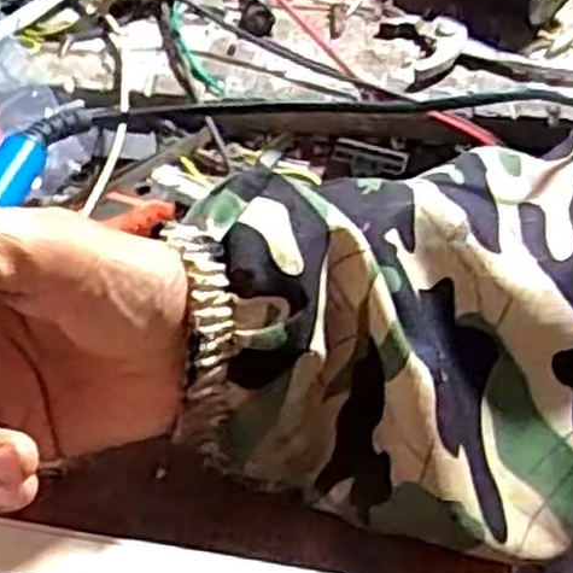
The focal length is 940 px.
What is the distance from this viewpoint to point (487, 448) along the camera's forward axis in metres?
0.36

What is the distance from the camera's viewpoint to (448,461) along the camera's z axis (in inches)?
13.14

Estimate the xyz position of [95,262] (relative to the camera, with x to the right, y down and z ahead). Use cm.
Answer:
(-5.8, -0.7, 28.5)

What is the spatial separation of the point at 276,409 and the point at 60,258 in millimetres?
93

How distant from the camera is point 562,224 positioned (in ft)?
1.20

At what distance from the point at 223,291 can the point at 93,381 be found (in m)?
0.05

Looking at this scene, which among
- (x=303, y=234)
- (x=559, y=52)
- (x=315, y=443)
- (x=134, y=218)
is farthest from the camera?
(x=559, y=52)

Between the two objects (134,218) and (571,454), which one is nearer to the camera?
(571,454)

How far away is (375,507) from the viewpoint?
35.4 cm

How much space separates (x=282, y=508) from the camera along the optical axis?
1.224ft

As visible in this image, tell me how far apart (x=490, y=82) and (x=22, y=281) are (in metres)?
0.30

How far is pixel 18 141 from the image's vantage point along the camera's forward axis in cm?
31.4

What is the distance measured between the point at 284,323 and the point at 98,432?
7.7 cm

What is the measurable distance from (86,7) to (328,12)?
14.1cm

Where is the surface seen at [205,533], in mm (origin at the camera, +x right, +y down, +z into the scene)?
(-32, 97, 370)

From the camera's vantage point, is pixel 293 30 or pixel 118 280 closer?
pixel 118 280

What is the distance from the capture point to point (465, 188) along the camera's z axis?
35.9 cm

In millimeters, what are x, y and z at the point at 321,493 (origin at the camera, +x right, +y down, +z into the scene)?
(14, 81, 368)

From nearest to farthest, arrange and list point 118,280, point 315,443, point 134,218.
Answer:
1. point 118,280
2. point 315,443
3. point 134,218

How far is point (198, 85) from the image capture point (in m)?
0.49

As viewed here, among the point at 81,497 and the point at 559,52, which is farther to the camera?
the point at 559,52

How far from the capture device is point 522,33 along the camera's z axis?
1.668 feet
